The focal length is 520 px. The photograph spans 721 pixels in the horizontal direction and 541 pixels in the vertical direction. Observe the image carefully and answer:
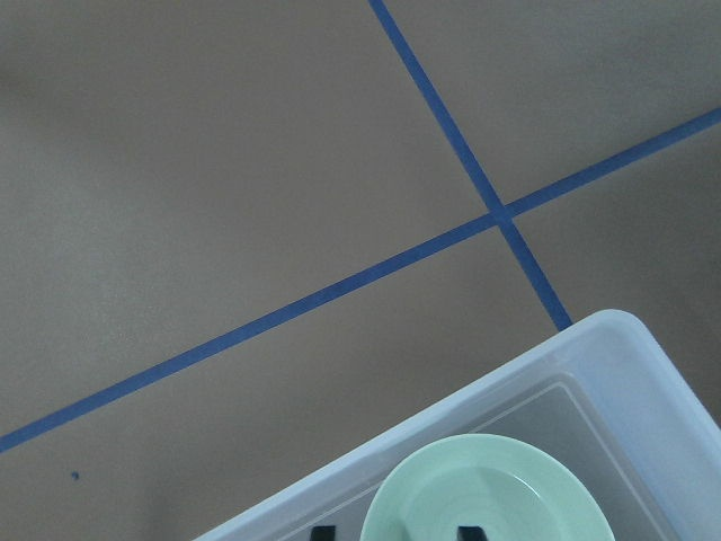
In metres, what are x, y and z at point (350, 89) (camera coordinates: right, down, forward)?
(-0.008, -0.138, 0.394)

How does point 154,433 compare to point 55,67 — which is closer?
point 154,433

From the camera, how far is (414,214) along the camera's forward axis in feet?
1.16

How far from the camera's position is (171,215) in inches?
15.05

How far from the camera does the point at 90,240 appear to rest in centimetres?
38.6

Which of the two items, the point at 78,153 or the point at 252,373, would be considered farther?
the point at 78,153

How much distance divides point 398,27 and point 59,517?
41.4 cm

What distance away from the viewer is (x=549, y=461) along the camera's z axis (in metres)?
0.27

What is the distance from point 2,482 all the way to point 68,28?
372 mm

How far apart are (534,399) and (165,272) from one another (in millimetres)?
258

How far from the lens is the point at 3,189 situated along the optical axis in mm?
413

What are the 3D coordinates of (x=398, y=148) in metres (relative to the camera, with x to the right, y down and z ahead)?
(0.026, -0.089, 0.372)

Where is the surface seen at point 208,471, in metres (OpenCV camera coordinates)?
(-0.093, 0.121, 0.321)

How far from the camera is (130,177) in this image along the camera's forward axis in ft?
1.31

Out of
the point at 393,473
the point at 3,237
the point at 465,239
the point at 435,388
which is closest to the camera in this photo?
the point at 393,473

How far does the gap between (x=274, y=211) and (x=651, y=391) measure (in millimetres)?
255

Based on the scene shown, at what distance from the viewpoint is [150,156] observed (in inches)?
15.81

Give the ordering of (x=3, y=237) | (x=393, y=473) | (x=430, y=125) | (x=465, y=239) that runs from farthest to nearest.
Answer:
(x=3, y=237) → (x=430, y=125) → (x=465, y=239) → (x=393, y=473)

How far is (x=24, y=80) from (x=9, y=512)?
344 millimetres

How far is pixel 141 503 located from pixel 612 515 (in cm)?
27.3

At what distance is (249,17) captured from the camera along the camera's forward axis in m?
0.43

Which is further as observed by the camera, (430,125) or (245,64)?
(245,64)

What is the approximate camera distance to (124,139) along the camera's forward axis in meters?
0.41
